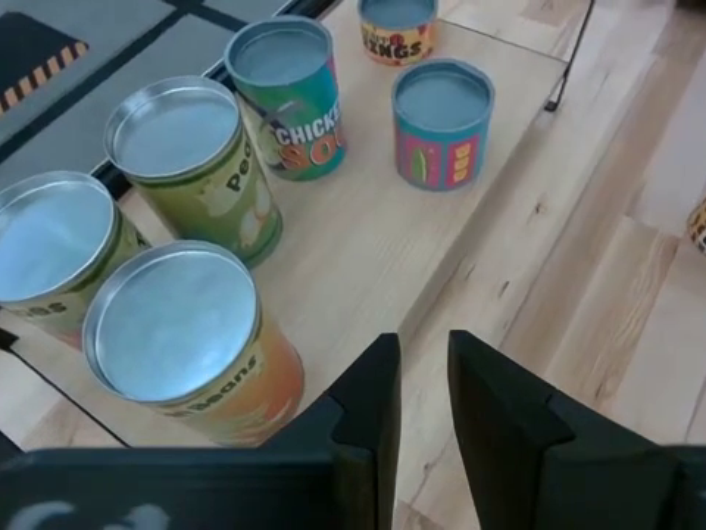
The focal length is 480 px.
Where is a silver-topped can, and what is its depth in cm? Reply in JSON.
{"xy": [47, 240], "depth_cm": 21.2}
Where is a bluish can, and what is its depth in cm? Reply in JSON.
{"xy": [443, 90], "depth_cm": 30.4}
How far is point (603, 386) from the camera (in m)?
0.30
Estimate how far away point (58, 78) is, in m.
1.84
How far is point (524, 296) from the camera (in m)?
0.34
